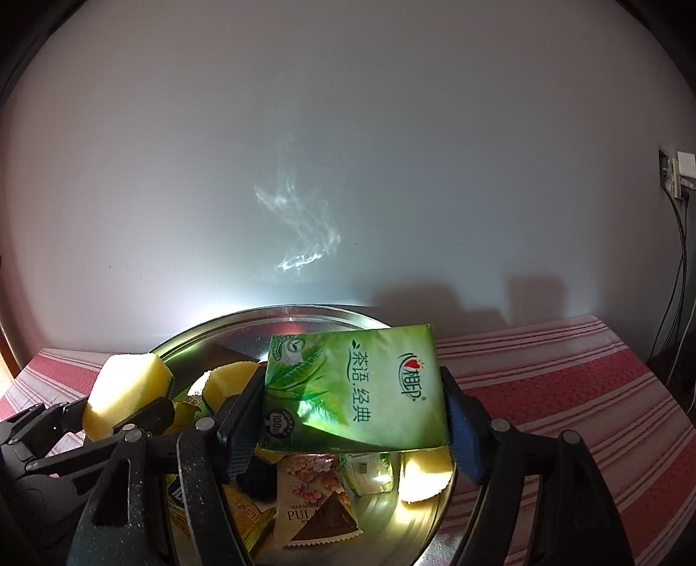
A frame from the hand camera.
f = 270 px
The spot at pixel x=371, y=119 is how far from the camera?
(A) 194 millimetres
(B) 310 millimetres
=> (A)
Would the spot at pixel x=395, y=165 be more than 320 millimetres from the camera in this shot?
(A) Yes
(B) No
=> (B)
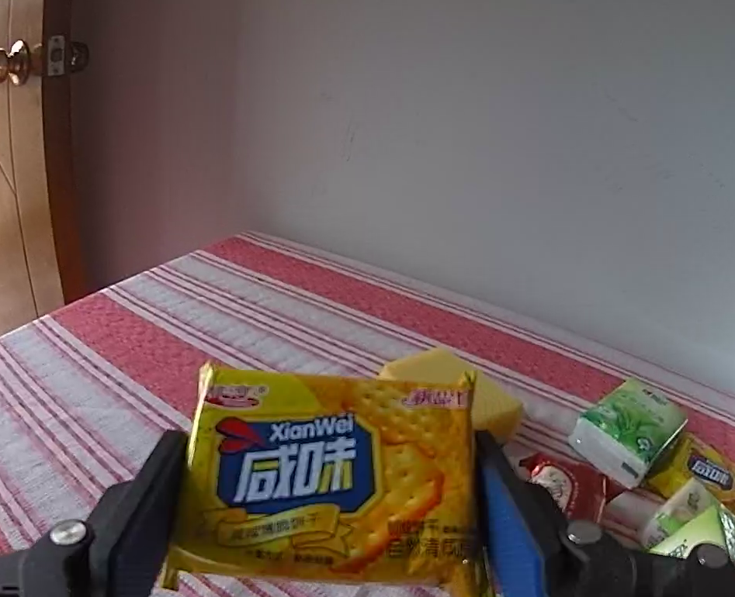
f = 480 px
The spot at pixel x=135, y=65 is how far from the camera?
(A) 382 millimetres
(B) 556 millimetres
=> (B)
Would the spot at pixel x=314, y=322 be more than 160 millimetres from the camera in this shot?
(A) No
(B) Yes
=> (B)
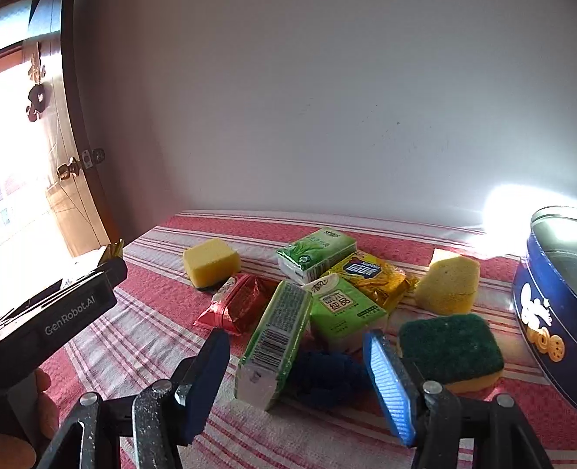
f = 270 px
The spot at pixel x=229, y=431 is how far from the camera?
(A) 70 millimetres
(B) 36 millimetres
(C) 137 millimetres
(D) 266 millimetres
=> (C)
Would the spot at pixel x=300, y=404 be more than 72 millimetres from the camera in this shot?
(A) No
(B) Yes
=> (B)
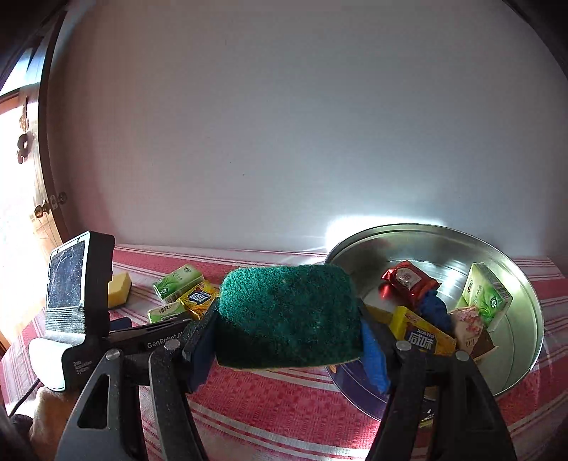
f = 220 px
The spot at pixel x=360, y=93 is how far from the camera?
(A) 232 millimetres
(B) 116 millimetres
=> (A)
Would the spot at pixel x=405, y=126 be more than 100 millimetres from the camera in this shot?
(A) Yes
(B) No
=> (A)
